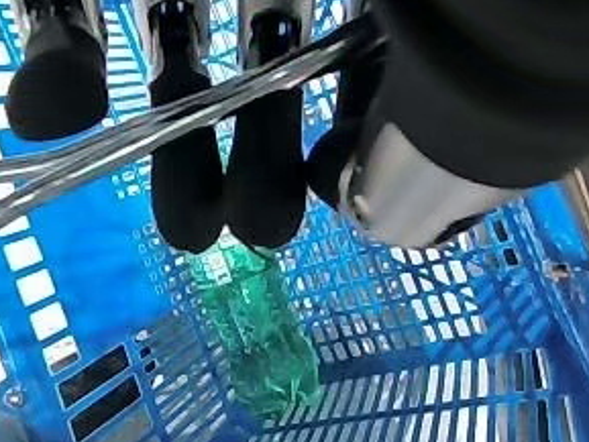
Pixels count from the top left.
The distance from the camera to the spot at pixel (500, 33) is 6.6 cm.
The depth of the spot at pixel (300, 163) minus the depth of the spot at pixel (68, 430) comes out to -15.9 cm.
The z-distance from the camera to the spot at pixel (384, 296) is 46.3 cm.
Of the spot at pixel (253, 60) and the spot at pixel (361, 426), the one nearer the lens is the spot at pixel (253, 60).
